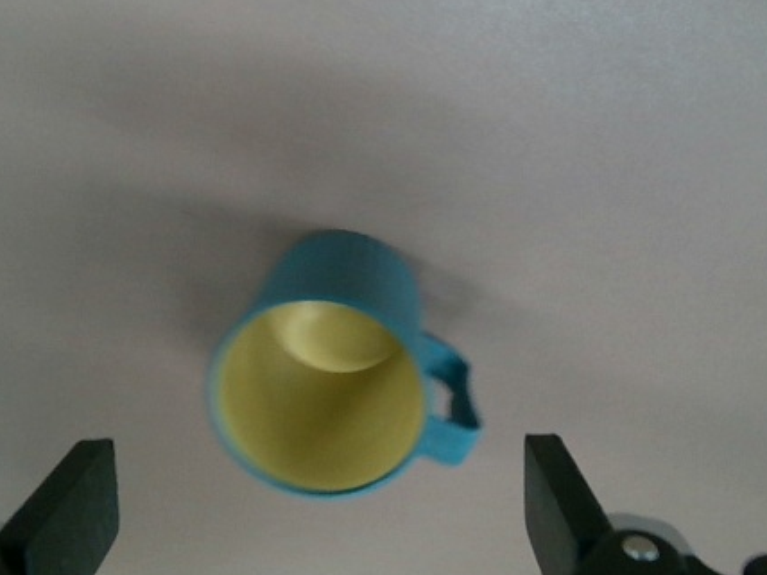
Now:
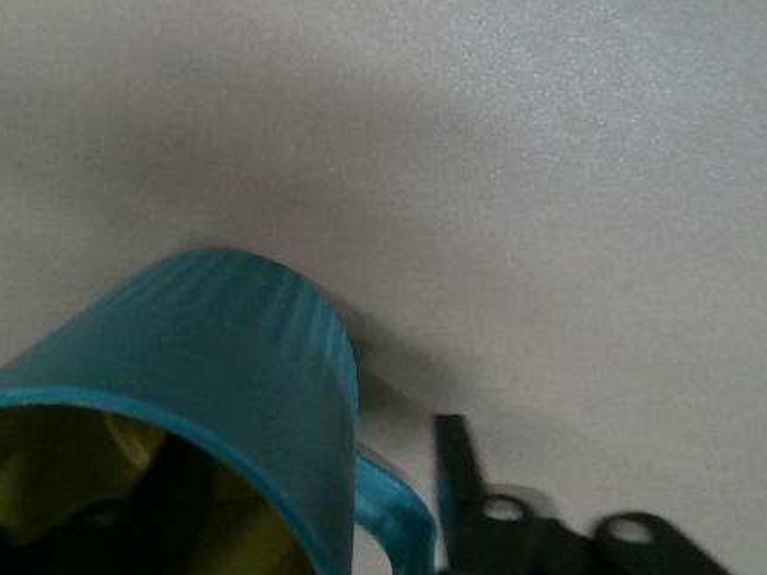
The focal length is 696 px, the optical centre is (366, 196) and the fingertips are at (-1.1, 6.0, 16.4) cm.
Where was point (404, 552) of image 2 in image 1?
[453, 383]
